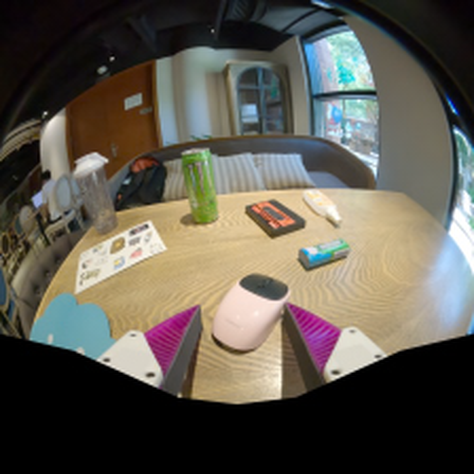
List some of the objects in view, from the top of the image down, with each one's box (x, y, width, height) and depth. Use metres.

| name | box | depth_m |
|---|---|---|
| glass door cabinet | [224, 61, 68, 74] | 1.943 |
| green drink can | [182, 148, 36, 76] | 0.327 |
| striped pillow | [254, 152, 61, 38] | 1.112 |
| striped pillow | [212, 152, 55, 43] | 1.112 |
| clear plastic cup | [74, 152, 44, 83] | 0.317 |
| black backpack | [114, 157, 53, 55] | 1.136 |
| striped pillow | [163, 159, 25, 42] | 1.190 |
| white glue bottle | [303, 188, 40, 38] | 0.402 |
| white sticker sheet | [76, 220, 91, 74] | 0.352 |
| pink computer mouse | [212, 273, 78, 78] | 0.162 |

